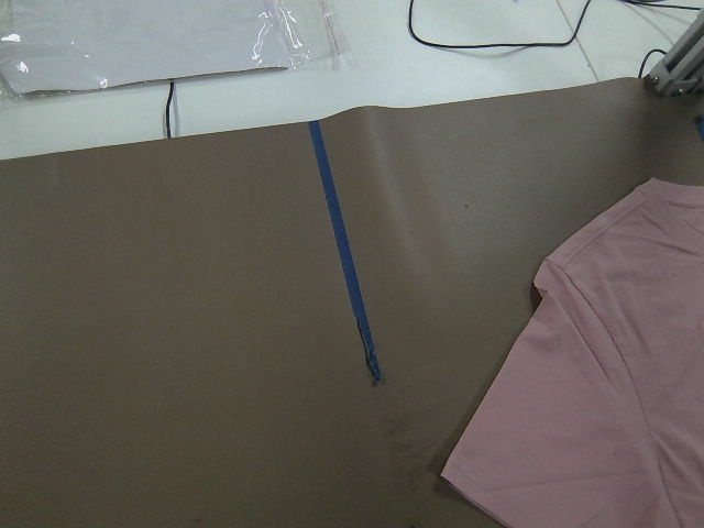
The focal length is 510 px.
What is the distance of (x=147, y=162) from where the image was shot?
45.7 centimetres

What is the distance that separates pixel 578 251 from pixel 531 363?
0.118 metres

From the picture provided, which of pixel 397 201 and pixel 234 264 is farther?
pixel 397 201

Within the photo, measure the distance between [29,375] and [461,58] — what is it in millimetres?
605

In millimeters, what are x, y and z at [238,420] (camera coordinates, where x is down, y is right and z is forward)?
(115, -85, 382)

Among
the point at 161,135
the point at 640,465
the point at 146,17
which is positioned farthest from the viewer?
the point at 146,17

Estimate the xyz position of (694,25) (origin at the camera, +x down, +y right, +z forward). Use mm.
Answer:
(-229, 325, 482)

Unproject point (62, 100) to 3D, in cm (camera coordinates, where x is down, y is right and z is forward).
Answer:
(-19.2, -33.5, 58.9)

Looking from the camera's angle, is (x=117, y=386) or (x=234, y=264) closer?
(x=117, y=386)

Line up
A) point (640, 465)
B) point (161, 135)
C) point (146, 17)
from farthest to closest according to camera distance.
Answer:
point (146, 17), point (161, 135), point (640, 465)

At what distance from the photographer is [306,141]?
48.1 centimetres

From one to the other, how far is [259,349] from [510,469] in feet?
0.699

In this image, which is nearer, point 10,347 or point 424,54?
point 10,347

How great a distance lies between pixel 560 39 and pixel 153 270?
0.625 metres

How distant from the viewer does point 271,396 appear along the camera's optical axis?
39.1 centimetres

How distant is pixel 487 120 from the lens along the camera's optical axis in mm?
511

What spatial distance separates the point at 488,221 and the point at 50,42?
558 millimetres

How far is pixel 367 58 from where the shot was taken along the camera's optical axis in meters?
0.664

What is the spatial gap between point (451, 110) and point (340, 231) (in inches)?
6.97

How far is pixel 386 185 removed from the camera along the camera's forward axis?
471mm

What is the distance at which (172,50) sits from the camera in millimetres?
630

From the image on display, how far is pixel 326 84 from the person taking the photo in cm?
64.1

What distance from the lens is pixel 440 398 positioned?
15.84 inches
